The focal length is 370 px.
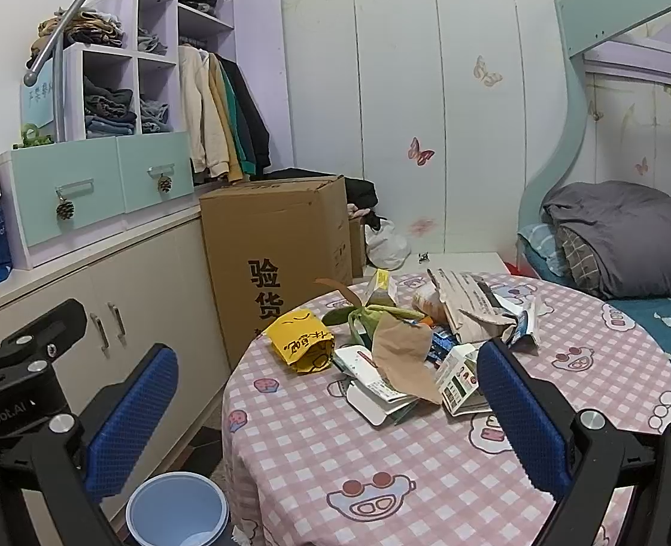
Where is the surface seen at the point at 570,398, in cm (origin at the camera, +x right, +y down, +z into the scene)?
(24.6, 13.8, 31.6)

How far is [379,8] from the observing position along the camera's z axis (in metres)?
1.415

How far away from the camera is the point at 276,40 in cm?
151.0

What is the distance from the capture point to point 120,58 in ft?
2.921

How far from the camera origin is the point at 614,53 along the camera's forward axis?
1.163 m

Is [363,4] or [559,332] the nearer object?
[559,332]

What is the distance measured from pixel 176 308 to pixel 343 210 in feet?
2.211

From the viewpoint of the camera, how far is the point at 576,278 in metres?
1.060

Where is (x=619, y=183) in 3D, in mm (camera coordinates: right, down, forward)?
(1377, -392, 1350)

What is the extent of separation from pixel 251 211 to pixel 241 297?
0.315 metres

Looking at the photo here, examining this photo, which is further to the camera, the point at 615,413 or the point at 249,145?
the point at 249,145

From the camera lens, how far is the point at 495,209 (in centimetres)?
164.5

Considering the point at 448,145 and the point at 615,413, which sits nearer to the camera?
the point at 615,413

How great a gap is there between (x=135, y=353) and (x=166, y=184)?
569mm

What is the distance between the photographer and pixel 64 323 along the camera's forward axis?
0.404 ft

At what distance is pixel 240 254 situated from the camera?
3.950 feet

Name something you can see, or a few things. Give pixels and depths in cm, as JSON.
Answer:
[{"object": "bin", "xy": [178, 512], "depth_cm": 76.0}, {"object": "round table", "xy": [422, 482], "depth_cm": 26.1}, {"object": "yellow bag", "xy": [300, 344], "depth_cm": 41.7}]

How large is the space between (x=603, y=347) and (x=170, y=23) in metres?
1.608
